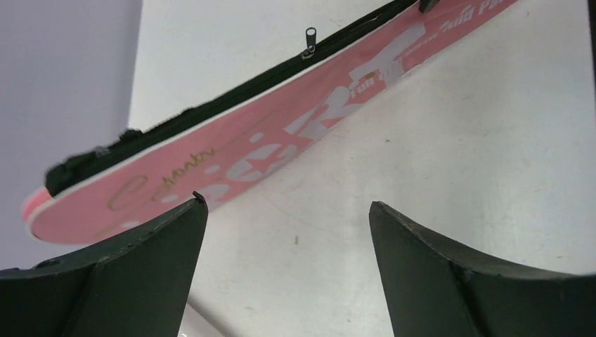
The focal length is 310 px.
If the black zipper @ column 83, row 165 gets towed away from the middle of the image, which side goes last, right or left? right
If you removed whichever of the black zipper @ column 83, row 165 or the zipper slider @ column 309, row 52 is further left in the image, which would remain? the zipper slider
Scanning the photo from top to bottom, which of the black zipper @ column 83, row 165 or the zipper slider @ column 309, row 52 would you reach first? the zipper slider
